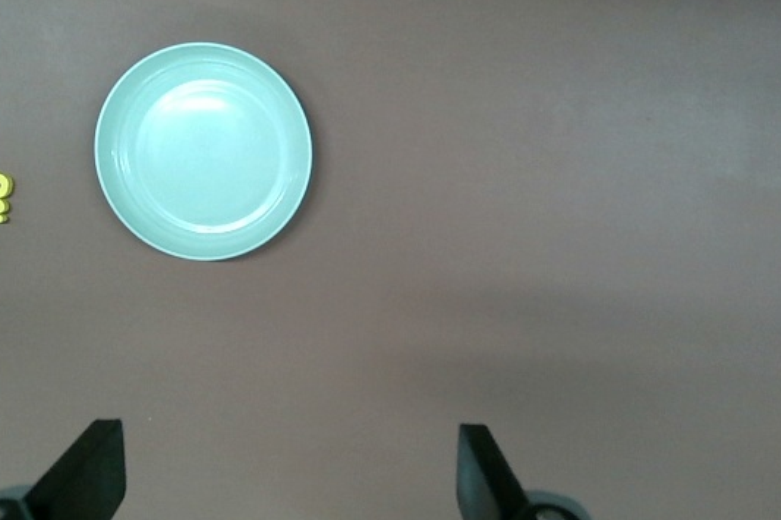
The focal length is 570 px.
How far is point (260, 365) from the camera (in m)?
0.575
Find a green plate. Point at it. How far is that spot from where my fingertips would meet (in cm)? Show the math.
Where the fingertips would meet: at (296, 435), depth ≈ 16.4 cm
Green plate: at (205, 150), depth ≈ 53.9 cm
Forward = object depth - fingertip depth = 53.9 - 16.4 = 37.5 cm
Right of the fingertips ≈ -11.0 cm
Down from the fingertips ≈ -13.5 cm
Straight-line distance = √(forward² + right² + down²) = √(37.5² + (-11.0)² + (-13.5)²) = 41.3 cm
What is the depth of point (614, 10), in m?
0.534
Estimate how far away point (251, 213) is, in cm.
54.8
